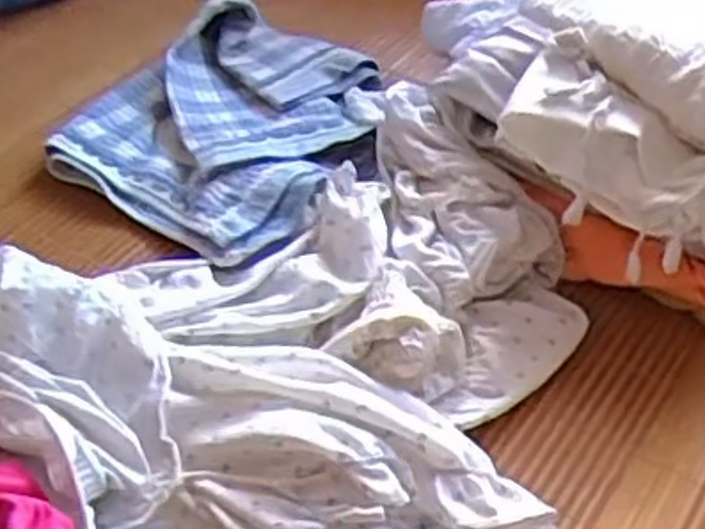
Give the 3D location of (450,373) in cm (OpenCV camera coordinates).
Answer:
(6.2, 7.0, 66.2)

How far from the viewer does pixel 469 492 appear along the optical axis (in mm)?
596

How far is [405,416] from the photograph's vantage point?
610 millimetres

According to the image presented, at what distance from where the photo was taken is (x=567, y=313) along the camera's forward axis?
72.0 centimetres

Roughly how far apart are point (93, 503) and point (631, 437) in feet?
1.077

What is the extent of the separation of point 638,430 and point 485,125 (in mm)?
265

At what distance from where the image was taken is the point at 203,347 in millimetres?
660

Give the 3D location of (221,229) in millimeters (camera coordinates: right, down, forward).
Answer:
(-98, -26, 770)

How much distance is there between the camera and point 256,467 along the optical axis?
61.0 centimetres

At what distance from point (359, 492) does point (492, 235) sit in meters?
0.230

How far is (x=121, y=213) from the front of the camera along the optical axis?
2.661 ft

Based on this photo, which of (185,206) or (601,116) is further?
(185,206)

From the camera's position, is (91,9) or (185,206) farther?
(91,9)

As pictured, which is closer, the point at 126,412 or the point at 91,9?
the point at 126,412

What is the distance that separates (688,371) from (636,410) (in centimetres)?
5.5

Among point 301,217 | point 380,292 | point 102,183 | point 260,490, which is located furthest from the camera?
point 102,183

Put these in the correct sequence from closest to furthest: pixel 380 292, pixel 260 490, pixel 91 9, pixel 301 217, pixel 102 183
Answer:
pixel 260 490, pixel 380 292, pixel 301 217, pixel 102 183, pixel 91 9

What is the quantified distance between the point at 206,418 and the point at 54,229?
26.6 centimetres

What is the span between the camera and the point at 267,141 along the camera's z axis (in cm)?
82.9

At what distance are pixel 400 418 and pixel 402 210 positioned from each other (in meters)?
0.206

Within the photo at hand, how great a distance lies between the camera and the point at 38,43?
1.081m

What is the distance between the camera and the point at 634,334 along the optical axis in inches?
28.10

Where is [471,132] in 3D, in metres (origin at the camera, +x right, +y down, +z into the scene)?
(0.092, -0.102, 0.804)
